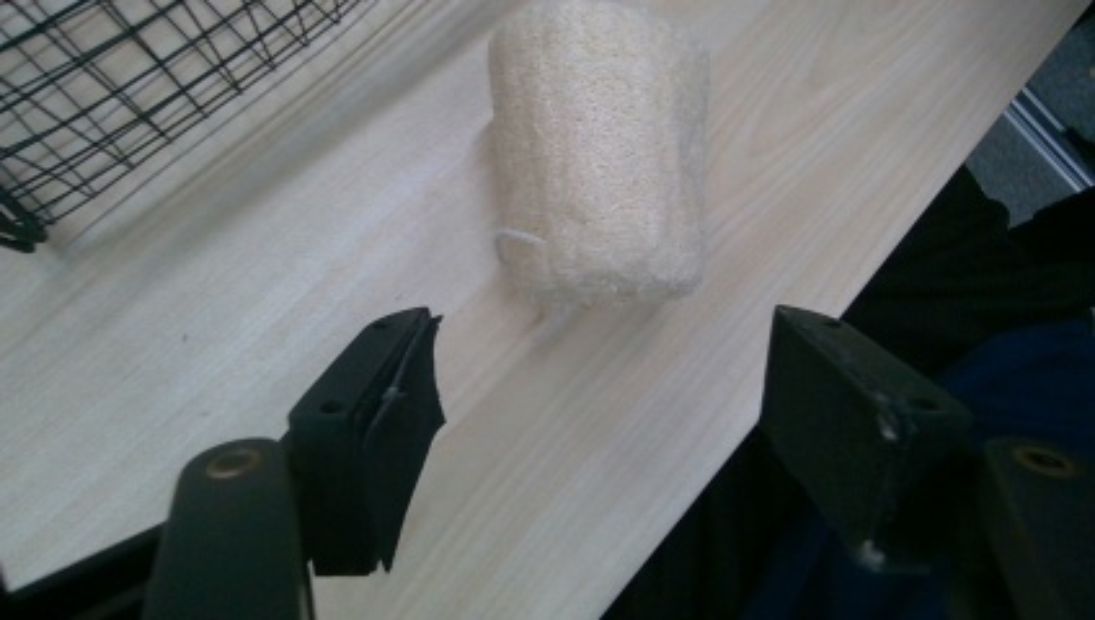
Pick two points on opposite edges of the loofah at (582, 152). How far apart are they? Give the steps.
Real size: about 5.9 cm
Edge pixels: (494, 152), (703, 152)
Size in pixels = 703 - 494 = 209 px
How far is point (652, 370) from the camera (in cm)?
20.3
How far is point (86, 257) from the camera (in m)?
0.168
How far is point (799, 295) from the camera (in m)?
0.218
